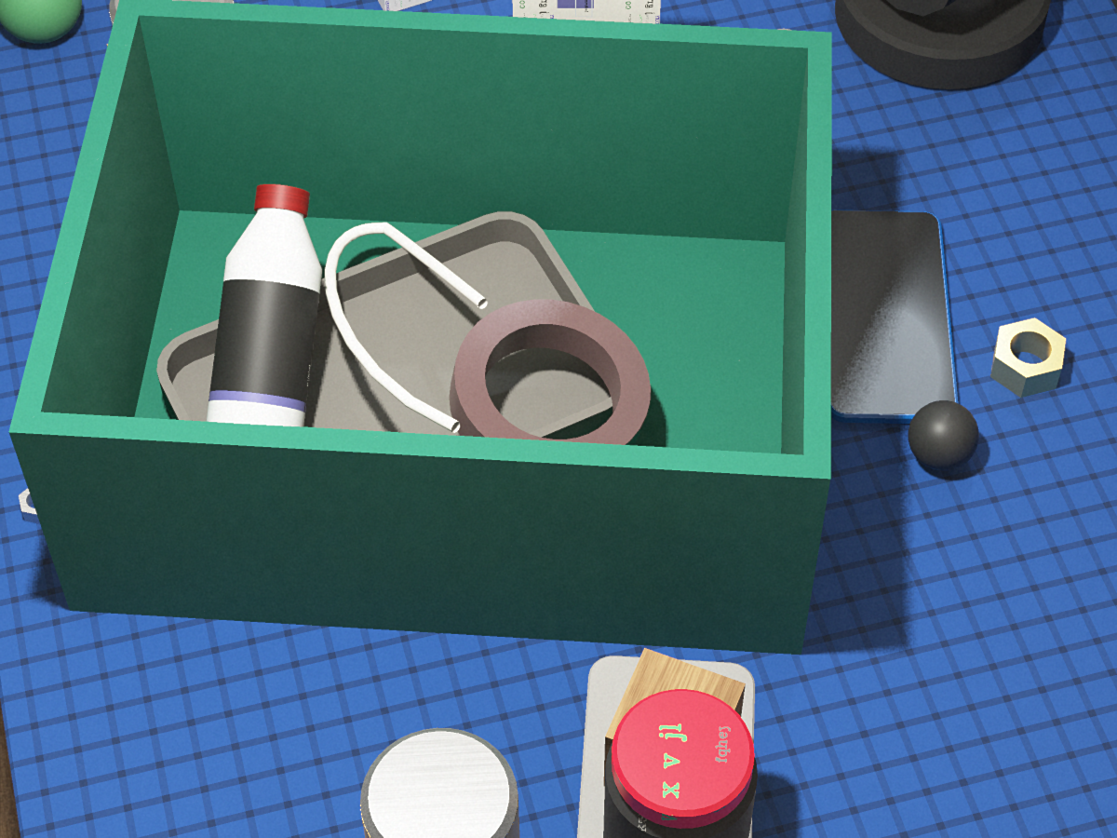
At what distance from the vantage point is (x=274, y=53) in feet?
4.293

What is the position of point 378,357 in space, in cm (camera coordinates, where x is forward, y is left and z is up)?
(134.5, 10.5, 3.6)

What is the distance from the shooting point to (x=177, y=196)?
141.7cm

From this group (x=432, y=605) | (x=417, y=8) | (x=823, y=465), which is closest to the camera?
(x=823, y=465)

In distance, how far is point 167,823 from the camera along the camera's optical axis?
1.190 meters

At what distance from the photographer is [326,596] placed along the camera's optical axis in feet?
4.042

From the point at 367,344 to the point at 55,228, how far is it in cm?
22.4

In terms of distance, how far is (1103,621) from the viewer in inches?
49.54

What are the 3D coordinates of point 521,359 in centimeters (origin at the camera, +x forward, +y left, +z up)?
(134.4, 2.1, 3.4)

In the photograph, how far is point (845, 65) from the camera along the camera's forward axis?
150.1 centimetres

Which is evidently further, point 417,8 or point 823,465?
point 417,8

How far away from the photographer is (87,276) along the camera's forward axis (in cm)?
120.9

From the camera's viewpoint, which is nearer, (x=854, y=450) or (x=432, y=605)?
(x=432, y=605)

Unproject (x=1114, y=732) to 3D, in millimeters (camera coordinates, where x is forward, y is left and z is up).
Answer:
(1219, -294, -166)

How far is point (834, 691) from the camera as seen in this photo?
1234mm

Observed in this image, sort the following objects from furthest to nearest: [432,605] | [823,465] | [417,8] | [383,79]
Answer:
[417,8] → [383,79] → [432,605] → [823,465]

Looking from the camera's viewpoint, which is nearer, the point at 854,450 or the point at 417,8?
the point at 854,450

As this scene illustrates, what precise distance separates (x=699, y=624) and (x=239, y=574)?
0.805 feet

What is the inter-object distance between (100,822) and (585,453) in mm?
323

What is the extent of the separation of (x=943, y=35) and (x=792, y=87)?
209 millimetres

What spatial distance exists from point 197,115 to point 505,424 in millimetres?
277

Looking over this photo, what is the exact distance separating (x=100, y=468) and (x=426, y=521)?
16.4 centimetres

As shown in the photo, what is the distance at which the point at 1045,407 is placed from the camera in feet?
4.403
